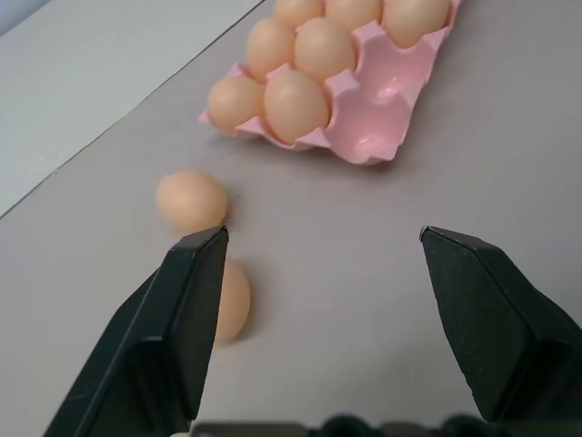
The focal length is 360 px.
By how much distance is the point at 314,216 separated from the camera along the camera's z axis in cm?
20.5

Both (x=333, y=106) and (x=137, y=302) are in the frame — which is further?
(x=333, y=106)

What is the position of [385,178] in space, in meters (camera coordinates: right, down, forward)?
(0.054, -0.024, 0.204)

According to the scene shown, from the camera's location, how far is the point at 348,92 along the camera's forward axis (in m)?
0.209

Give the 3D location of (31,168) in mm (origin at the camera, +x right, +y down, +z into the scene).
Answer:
(-228, -45, 311)

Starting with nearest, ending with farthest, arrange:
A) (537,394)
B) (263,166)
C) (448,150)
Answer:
(537,394) → (448,150) → (263,166)

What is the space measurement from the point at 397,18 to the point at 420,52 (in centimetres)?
2.6

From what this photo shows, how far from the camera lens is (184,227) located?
20.5cm

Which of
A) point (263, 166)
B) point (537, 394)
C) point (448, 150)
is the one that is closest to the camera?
point (537, 394)

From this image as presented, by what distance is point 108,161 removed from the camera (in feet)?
0.938

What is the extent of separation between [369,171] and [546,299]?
0.150 metres

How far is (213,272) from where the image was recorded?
8.6 centimetres

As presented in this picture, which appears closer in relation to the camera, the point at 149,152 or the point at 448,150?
the point at 448,150

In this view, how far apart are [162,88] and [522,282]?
1.061 feet

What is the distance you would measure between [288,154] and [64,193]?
184 millimetres

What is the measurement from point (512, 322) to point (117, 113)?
33.9cm

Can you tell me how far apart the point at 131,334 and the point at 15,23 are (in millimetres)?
665

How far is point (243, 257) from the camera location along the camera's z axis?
205mm

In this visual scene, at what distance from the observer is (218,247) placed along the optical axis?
0.092 m

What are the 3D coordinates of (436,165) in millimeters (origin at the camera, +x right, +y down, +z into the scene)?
(81, -30, 198)

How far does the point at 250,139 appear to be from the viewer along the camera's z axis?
25.3 centimetres

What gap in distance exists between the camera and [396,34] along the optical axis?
0.224 m
